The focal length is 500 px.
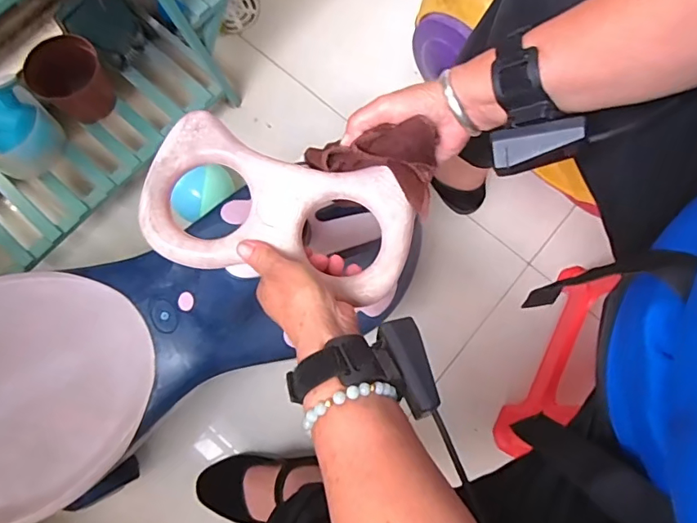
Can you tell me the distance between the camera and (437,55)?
31.02 inches

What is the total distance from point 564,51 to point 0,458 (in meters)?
0.659

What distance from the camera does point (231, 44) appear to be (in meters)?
0.901

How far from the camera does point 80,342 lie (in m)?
0.577

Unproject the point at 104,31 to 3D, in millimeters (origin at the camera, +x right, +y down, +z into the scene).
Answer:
(-368, -346, 753)

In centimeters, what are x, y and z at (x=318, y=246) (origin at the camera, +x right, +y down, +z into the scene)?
(-3.2, -1.6, 52.8)

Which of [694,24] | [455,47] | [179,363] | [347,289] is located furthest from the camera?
[455,47]

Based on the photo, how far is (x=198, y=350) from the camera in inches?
22.35

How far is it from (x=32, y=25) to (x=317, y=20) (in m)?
0.471

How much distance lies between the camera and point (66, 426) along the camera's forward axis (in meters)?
0.552

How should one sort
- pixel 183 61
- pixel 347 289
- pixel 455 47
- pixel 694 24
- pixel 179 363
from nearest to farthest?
1. pixel 694 24
2. pixel 347 289
3. pixel 179 363
4. pixel 455 47
5. pixel 183 61

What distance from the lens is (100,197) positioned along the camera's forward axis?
760 mm

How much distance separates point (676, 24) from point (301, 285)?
0.285m

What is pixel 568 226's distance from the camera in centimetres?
81.0

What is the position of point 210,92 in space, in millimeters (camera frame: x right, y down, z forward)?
(-221, -270, 801)

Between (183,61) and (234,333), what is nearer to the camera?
(234,333)

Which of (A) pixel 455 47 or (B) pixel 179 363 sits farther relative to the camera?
(A) pixel 455 47

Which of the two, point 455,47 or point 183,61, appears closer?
point 455,47

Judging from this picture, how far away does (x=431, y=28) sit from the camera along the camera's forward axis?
2.512ft

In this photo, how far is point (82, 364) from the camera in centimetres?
57.2

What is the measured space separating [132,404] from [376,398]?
0.365 m

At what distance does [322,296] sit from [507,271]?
0.545 metres

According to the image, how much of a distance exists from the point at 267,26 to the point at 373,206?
64.1 cm
